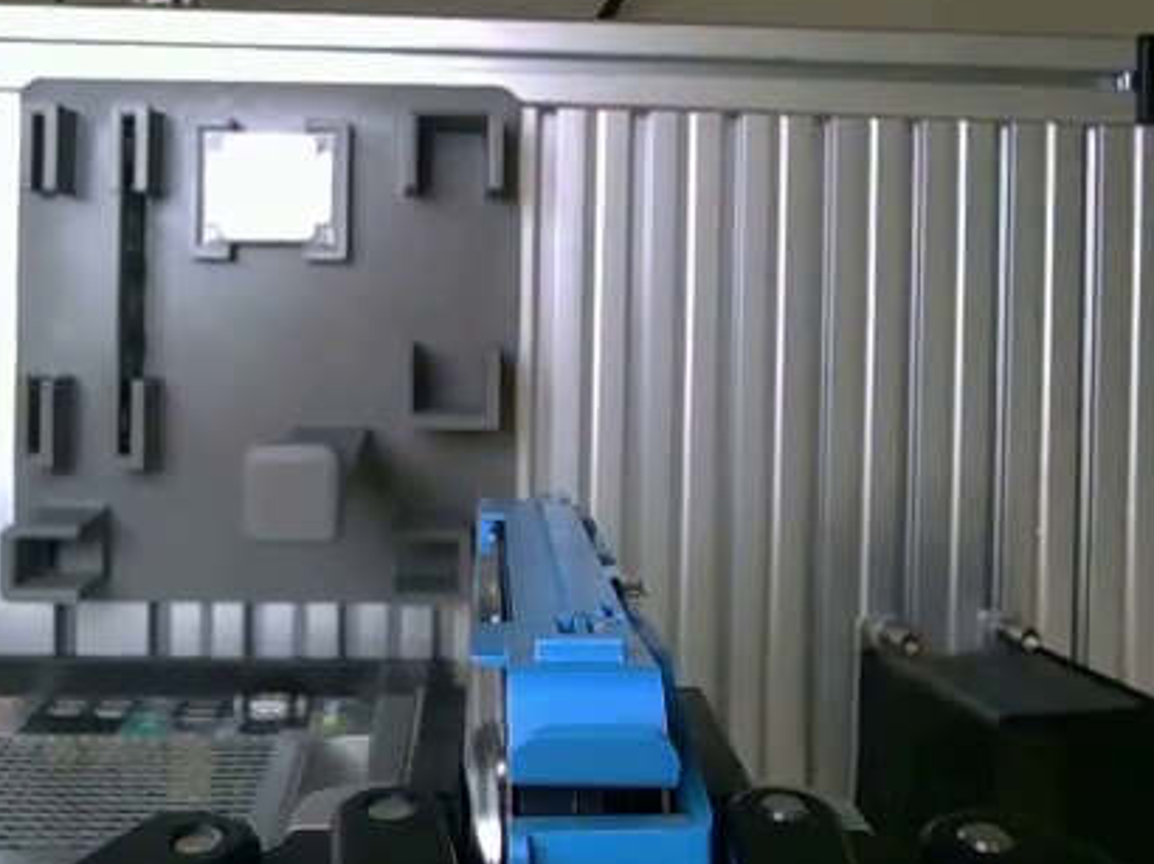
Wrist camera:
**Question:** Which way should someone move the grey tray at pixel [268, 356] so it appears centred left-to-right in the photo, with the camera unchanged?
**Answer:** Right.

**Question:** Quick check: is the small silver chip at pixel [268, 189] less than 1 in wide? (Y/N)
**Answer:** N.

**Question:** Given the small silver chip at pixel [268, 189], is the grey tray at pixel [268, 356] down or up from it in the picture?
**Answer:** Down.

**Question:** Which horizontal direction must the small silver chip at pixel [268, 189] itself travel to be centred in the picture?
**Answer:** Right.

